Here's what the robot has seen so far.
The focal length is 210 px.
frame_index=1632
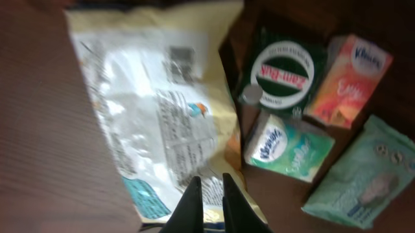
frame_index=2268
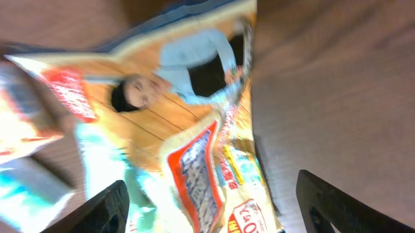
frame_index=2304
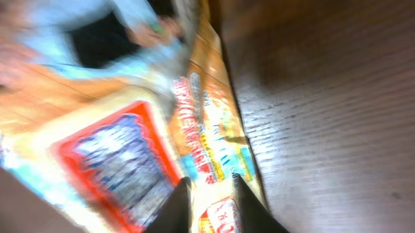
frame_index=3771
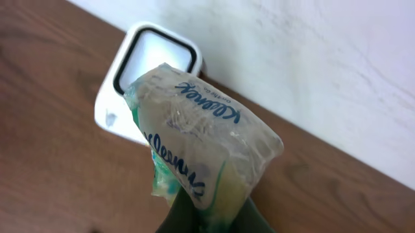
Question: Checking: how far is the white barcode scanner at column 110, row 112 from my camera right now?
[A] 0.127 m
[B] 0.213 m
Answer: B

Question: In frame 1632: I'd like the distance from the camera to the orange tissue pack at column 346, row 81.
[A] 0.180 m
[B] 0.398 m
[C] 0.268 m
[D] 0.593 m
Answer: A

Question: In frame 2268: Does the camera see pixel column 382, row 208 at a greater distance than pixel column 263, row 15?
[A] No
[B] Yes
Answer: B

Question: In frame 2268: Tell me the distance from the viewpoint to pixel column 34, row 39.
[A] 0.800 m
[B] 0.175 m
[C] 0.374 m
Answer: B

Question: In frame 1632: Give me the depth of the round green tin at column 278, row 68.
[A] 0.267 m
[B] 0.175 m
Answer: B

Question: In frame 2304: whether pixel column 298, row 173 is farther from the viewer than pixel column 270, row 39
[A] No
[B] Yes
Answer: B

